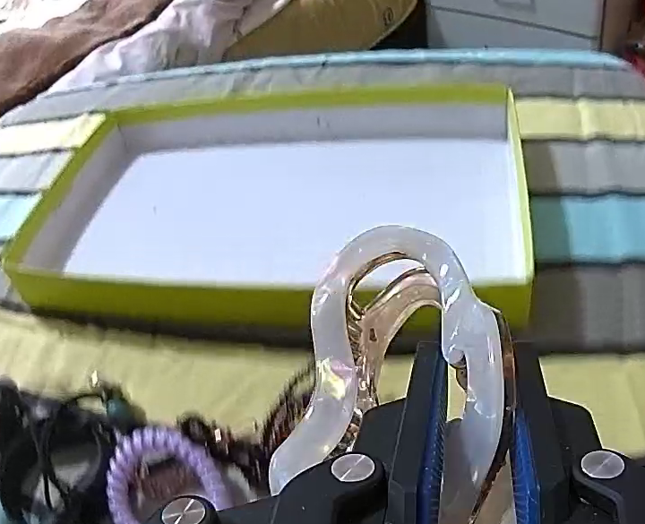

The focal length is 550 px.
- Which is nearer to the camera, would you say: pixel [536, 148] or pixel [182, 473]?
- pixel [182, 473]
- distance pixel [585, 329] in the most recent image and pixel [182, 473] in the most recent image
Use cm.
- 17.8 centimeters
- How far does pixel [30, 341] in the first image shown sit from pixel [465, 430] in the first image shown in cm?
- 26.3 centimeters
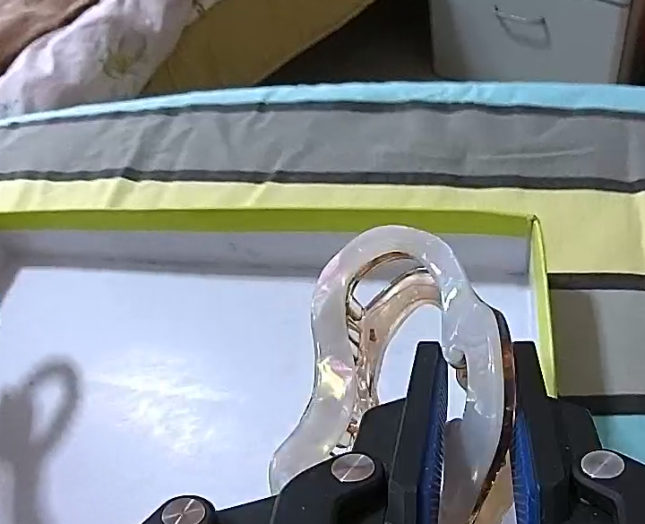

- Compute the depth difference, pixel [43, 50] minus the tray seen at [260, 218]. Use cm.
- 34.0 centimeters
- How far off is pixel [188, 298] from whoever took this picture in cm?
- 23.1 centimeters
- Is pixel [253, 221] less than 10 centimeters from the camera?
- no
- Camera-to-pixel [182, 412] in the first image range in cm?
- 23.2 centimeters
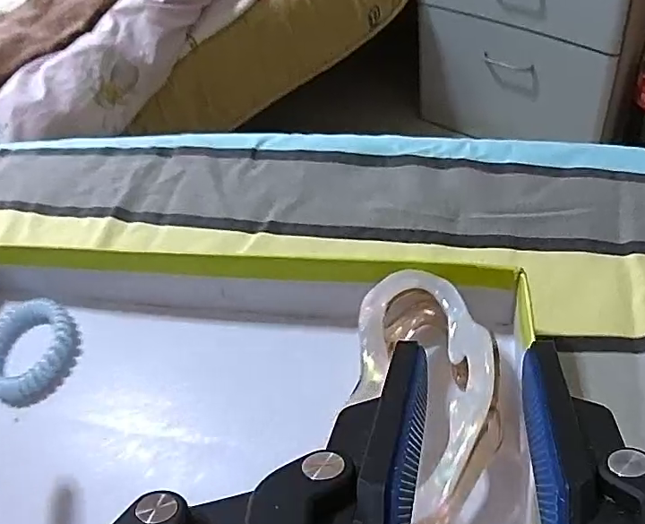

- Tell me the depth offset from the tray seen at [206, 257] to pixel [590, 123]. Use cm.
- 63.0 centimeters
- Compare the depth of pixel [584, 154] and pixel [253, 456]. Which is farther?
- pixel [584, 154]
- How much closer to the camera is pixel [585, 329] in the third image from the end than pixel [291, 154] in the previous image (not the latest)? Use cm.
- 5.9 centimeters
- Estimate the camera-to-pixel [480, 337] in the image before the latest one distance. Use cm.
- 11.1 centimeters
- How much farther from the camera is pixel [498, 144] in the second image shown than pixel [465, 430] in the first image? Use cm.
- 14.6 centimeters
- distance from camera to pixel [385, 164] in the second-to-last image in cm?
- 25.5 centimeters
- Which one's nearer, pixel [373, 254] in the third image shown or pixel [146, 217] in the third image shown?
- pixel [373, 254] in the third image shown
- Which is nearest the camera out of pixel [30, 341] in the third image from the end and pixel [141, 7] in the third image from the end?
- pixel [30, 341] in the third image from the end
